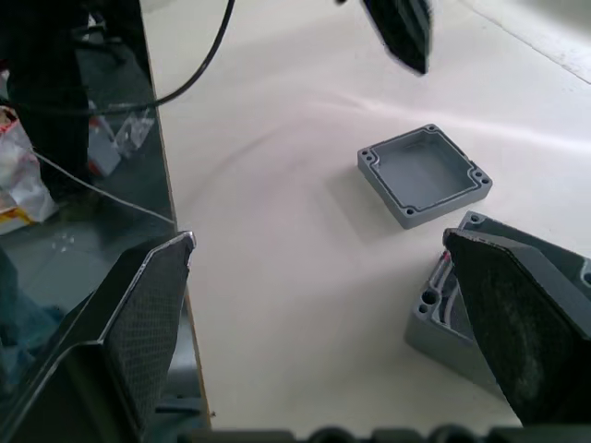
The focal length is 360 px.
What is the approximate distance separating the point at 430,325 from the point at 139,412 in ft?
0.485

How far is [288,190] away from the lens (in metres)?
0.291

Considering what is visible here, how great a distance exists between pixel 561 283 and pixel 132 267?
0.083 metres

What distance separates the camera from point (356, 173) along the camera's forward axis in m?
0.291

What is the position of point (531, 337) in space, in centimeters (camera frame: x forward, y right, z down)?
(6.7, 4.4, 2.2)

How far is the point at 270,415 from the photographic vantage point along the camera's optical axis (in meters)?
0.193

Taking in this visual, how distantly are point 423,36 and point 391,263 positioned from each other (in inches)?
5.39

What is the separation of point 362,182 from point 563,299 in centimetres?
22.6

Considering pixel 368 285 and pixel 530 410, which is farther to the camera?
pixel 368 285

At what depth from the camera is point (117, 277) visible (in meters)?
0.070

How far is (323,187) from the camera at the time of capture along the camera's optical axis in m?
0.287

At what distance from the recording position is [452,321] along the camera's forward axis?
18.3 cm

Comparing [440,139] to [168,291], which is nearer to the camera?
[168,291]

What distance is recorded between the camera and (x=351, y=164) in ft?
0.976

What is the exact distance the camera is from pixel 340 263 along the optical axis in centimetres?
24.5

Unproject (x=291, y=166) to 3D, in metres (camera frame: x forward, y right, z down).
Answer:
(0.307, -0.003, -0.045)

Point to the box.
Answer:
(462,313)

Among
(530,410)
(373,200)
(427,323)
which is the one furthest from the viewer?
(373,200)
